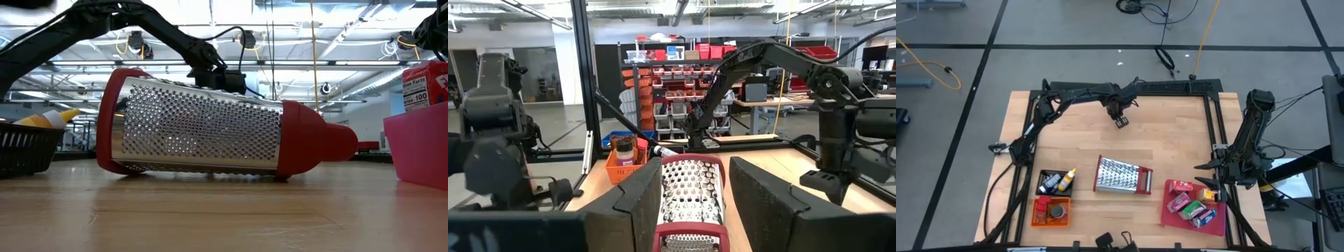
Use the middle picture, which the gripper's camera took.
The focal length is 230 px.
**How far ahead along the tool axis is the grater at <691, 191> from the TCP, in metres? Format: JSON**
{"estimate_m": 0.240}

